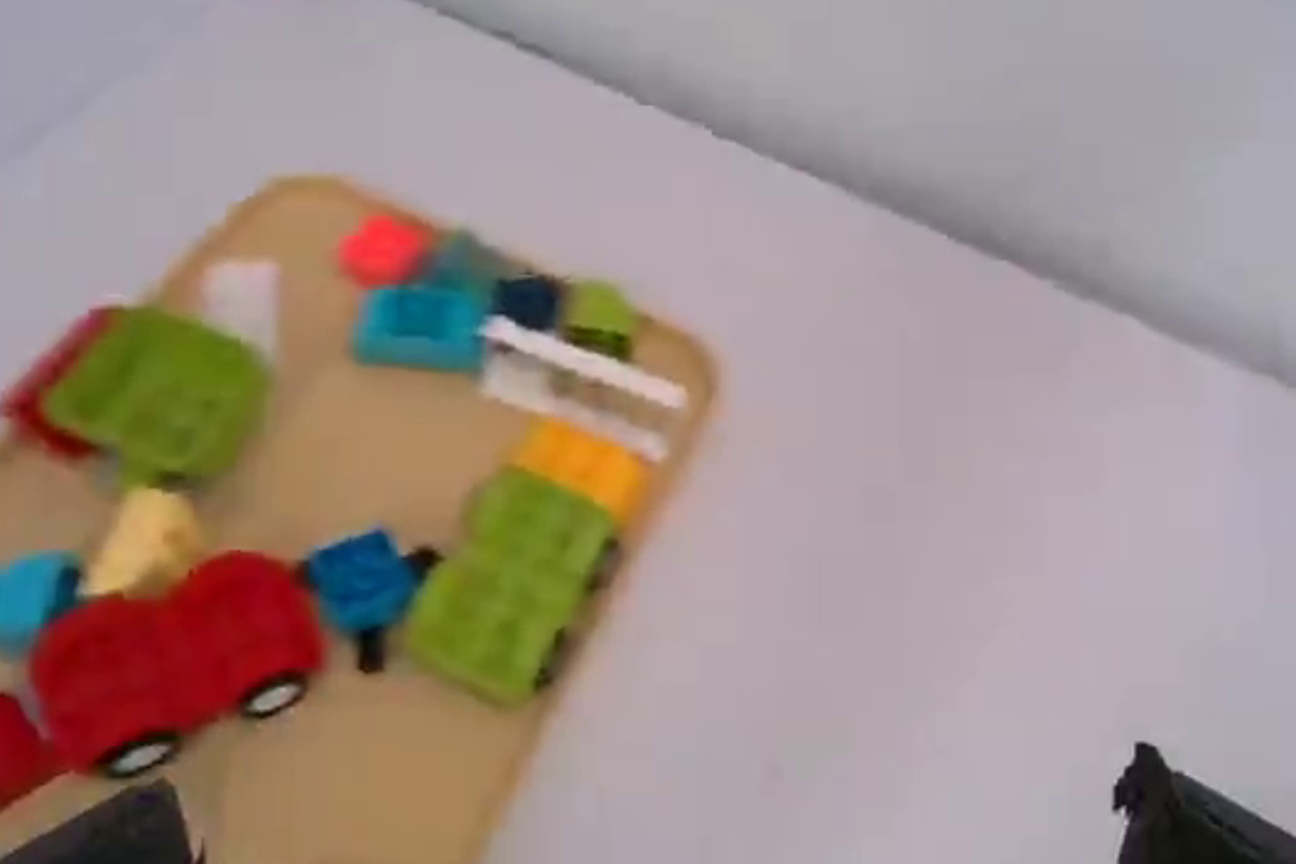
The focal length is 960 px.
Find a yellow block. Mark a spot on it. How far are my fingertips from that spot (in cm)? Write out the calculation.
Where the fingertips would meet: at (659, 828), depth ≈ 9.5 cm
Yellow block: at (570, 457), depth ≈ 43.4 cm
Ahead = object depth − fingertip depth = 43.4 − 9.5 = 33.9 cm
Right of the fingertips ≈ -3.8 cm
Down from the fingertips ≈ -4.5 cm
Distance = √(ahead² + right² + down²) = √(33.9² + (-3.8)² + (-4.5)²) = 34.4 cm
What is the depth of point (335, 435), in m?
0.443
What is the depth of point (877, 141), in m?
0.580
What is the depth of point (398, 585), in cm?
38.3
